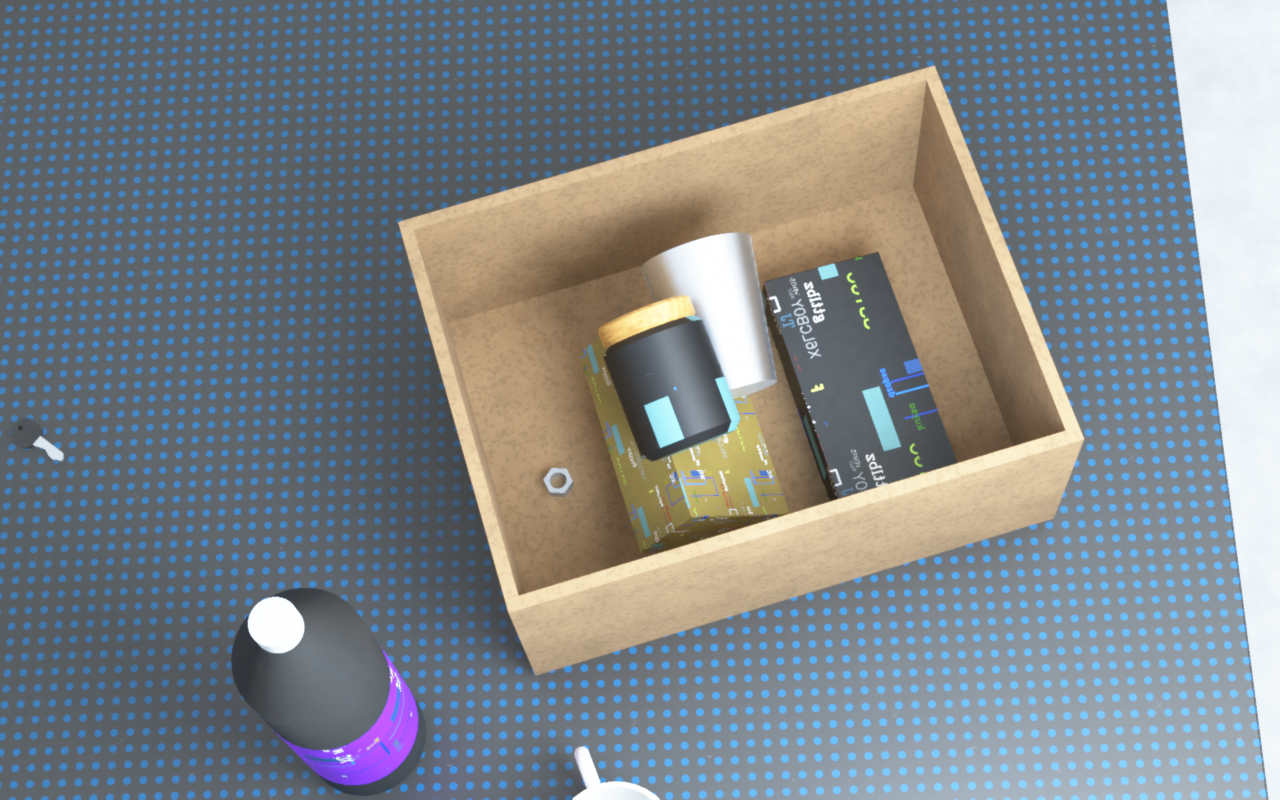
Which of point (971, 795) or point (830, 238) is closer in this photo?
point (971, 795)

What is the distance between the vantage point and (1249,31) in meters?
2.58

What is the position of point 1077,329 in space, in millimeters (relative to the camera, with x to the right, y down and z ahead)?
(335, -54, 1650)

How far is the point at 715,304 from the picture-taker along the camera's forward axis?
1517mm

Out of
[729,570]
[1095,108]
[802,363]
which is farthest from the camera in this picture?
[1095,108]

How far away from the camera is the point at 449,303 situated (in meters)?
1.65

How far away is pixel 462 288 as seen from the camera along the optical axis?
163.3cm

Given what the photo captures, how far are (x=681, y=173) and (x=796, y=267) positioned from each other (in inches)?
6.26

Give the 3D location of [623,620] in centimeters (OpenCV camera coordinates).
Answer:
(-1.2, 15.5, 151.3)

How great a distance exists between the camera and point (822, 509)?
56.38 inches

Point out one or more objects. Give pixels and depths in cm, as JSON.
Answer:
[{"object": "jar", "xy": [668, 378], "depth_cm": 145.1}, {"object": "bottle", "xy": [329, 690], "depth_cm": 132.6}]

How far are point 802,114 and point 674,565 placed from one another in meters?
0.34

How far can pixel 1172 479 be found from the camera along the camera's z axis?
63.10 inches

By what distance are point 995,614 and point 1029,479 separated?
0.13 m

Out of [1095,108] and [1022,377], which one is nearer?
[1022,377]

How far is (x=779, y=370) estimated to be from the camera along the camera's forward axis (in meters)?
1.65

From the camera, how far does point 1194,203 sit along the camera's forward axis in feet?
8.20

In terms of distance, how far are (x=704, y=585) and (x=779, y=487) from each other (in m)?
0.11
